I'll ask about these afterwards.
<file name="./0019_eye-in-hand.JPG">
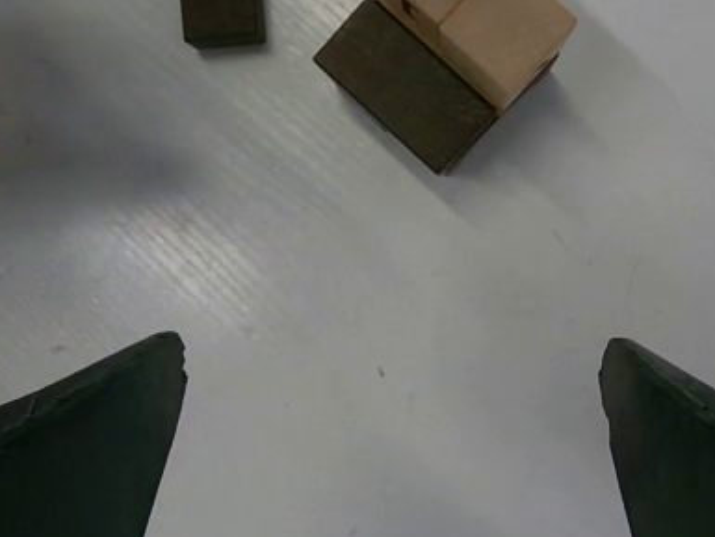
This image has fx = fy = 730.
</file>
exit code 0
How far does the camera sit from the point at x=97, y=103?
Roughly 12.2 inches from the viewpoint.
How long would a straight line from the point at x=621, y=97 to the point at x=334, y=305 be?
That's roughly 5.6 inches.
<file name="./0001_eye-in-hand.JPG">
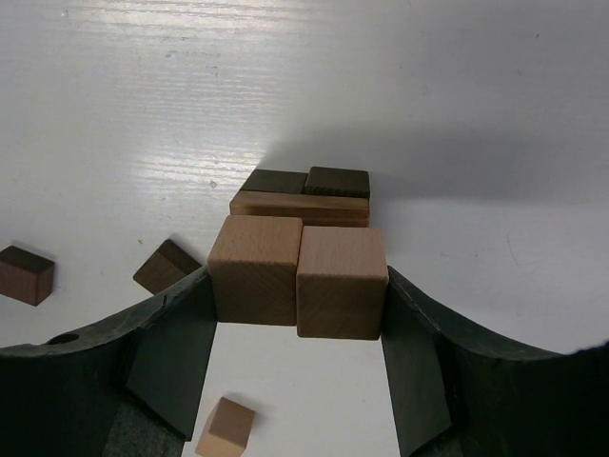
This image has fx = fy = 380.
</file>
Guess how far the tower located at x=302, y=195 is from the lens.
It's 6.5 inches away.
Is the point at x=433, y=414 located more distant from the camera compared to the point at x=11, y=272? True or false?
false
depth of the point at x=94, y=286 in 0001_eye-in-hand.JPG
The camera is 9.6 inches from the point at x=94, y=286 in 0001_eye-in-hand.JPG.
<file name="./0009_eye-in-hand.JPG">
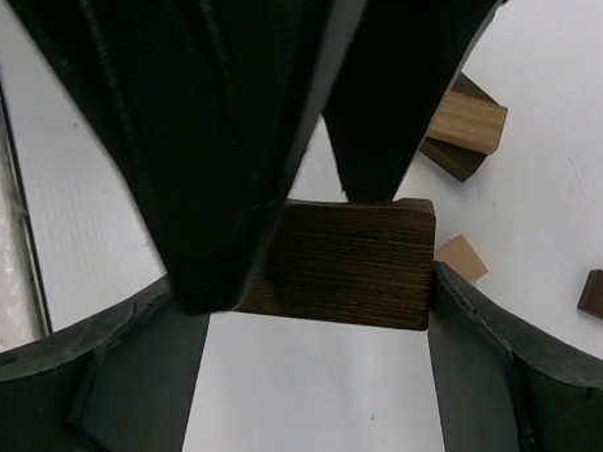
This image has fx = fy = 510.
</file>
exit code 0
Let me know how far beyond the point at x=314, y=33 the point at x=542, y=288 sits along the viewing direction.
Just about 10.9 inches.
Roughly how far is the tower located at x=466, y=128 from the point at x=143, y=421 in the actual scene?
Approximately 10.8 inches.
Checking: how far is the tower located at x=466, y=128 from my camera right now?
I'd estimate 12.5 inches.
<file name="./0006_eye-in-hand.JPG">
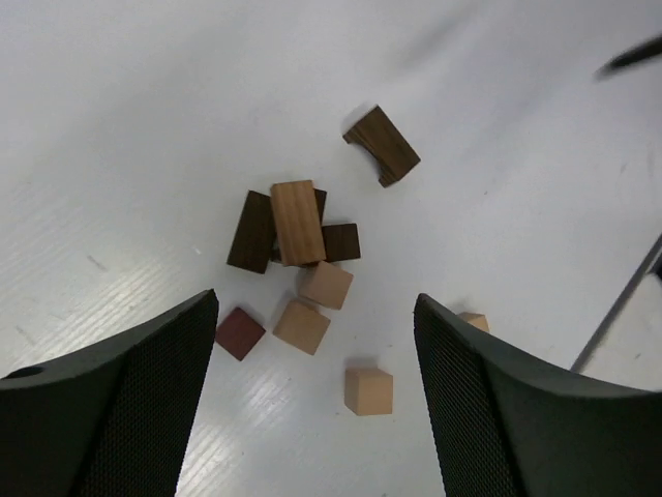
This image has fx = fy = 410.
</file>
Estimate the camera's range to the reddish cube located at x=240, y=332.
Its depth is about 11.8 inches.
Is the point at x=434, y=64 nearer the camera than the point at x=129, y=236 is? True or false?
false
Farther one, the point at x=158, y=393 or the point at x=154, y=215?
Farther: the point at x=154, y=215
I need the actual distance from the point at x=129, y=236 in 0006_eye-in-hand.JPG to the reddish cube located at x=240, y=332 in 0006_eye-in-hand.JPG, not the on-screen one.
Close to 4.2 inches.
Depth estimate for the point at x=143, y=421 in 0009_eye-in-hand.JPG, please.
I'd estimate 4.0 inches.
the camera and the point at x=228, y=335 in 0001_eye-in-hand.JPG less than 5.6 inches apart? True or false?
false
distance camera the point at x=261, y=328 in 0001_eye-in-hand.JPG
Close to 9.7 inches.
